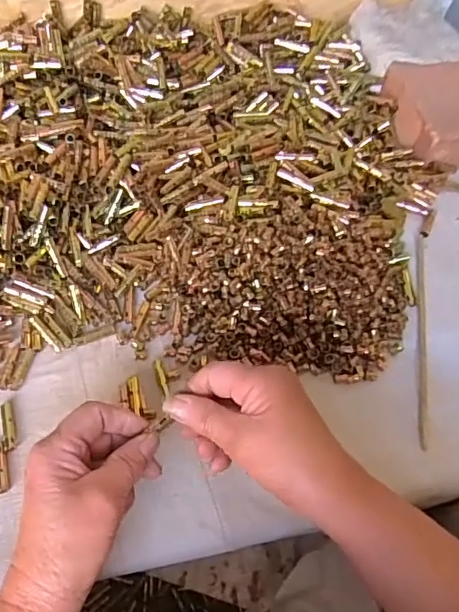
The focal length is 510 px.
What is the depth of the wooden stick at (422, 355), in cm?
48.6
